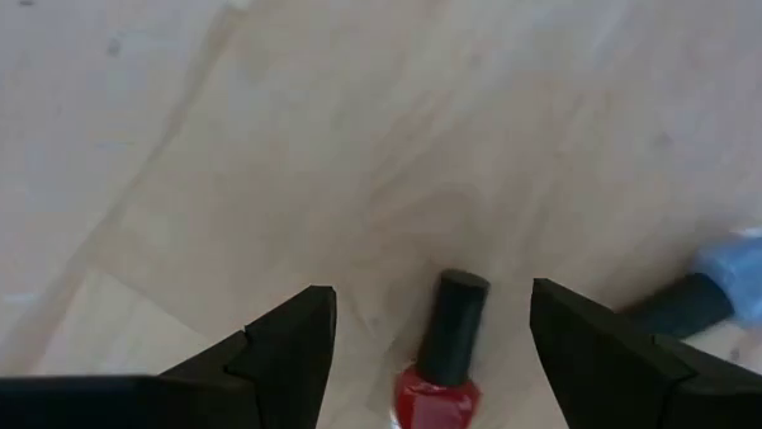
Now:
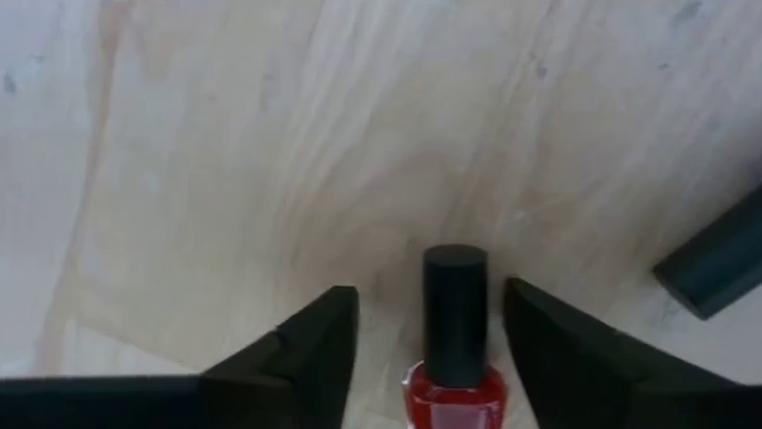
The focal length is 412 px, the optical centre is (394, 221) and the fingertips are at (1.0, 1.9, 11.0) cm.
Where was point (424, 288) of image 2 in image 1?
[432, 302]
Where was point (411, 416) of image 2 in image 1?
[395, 403]
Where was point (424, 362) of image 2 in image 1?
[415, 363]
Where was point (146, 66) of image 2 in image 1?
[243, 68]
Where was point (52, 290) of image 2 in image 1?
[89, 238]
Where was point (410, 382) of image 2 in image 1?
[402, 374]
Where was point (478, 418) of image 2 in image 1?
[453, 413]
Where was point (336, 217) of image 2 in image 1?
[370, 230]
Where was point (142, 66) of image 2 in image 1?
[239, 67]
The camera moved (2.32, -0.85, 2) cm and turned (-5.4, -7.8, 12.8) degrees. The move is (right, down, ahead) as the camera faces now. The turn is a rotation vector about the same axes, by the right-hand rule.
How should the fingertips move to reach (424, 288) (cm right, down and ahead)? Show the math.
In image 1: (432, 302)
Lens distortion: small
Without the rotation = (432, 302) rotated by (5.4, 7.8, -12.8) degrees = (501, 247)
Parallax in x = 501 - 424 = 77 px
Pixels from centre = 501 - 394 = 107 px
Depth = (focal length * move right - pixels from centre * move ahead) / parallax = (412 * 2.32 - 107 * 2) / 77 = (955.84 - 214) / 77 = 741.84 / 77 = 9.6 cm
Right of the camera = (x - centre x) * depth / focal length = (424 - 394) * 9.6 / 412 = 0.7 cm
Down from the camera = (y - centre y) * depth / focal length = (288 - 221) * 9.6 / 412 = 1.6 cm
From the fingertips = (right, down, depth) - fingertips = (0.7, 1.6, 9.6) - (1.0, 1.9, 11.0) = (-0.3, -0.3, -1.4) cm
Would closing now pinch that exact spot? yes
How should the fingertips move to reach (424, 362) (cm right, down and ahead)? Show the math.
In image 1: (415, 363)
Lens distortion: small
Without the rotation = (415, 363) rotated by (5.4, 7.8, -12.8) degrees = (497, 309)
Parallax in x = 497 - 424 = 73 px
Pixels from centre = 497 - 394 = 103 px
Depth = (focal length * move right - pixels from centre * move ahead) / parallax = (412 * 2.32 - 103 * 2) / 73 = (955.84 - 206) / 73 = 749.84 / 73 = 10.3 cm
Right of the camera = (x - centre x) * depth / focal length = (424 - 394) * 10.3 / 412 = 0.8 cm
Down from the camera = (y - centre y) * depth / focal length = (362 - 221) * 10.3 / 412 = 3.5 cm
From the fingertips = (right, down, depth) - fingertips = (0.8, 3.5, 10.3) - (1.0, 1.9, 11.0) = (-0.2, 1.6, -0.7) cm
Would closing now pinch that exact spot? maybe
